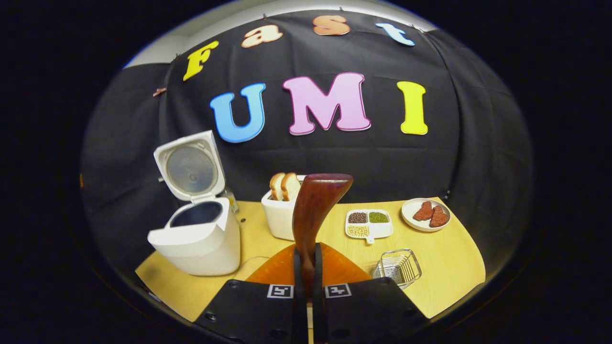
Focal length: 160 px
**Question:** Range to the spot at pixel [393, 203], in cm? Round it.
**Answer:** 53 cm.

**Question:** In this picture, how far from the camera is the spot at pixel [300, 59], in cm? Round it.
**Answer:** Estimated at 52 cm.

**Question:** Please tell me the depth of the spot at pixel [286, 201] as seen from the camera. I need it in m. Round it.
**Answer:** I'd say 0.41 m.

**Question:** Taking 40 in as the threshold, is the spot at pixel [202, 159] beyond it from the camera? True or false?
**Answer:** false

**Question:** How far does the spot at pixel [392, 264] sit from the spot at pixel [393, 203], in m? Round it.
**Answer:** About 0.33 m, straight-line.

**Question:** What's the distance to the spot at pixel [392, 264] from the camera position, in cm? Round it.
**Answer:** It's roughly 26 cm from the lens.

